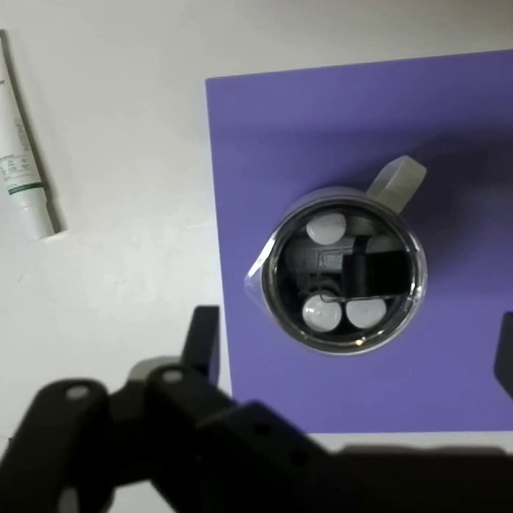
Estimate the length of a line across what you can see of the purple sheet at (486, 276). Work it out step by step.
Physical size ≈ 26.1 cm
Endpoints: (467, 54), (500, 429)
Apparent size = √((500 − 467)² + (429 − 54)²) = 376 px
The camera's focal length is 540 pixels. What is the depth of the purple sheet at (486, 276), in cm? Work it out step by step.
Depth = focal length × physical size ÷ apparent size = 540 × 26.1 ÷ 376 = 37.5 cm
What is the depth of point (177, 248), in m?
0.391
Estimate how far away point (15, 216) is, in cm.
39.8
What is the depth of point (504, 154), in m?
0.356
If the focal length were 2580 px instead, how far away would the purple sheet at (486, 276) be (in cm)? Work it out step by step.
Depth = focal length × physical size ÷ apparent size = 2580 × 26.1 ÷ 376 = 179.1 cm
